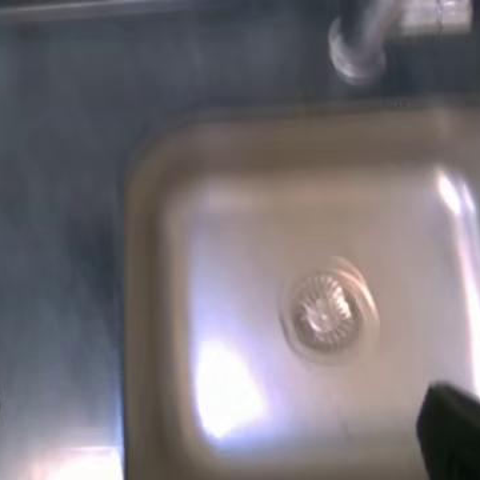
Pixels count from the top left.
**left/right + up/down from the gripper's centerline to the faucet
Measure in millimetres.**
right by 119 / up by 65

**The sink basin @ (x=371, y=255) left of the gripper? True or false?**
false

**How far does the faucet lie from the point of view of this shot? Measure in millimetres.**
360

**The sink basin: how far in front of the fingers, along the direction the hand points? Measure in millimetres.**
264

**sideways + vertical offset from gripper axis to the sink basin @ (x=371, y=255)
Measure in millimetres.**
right by 138 / down by 113

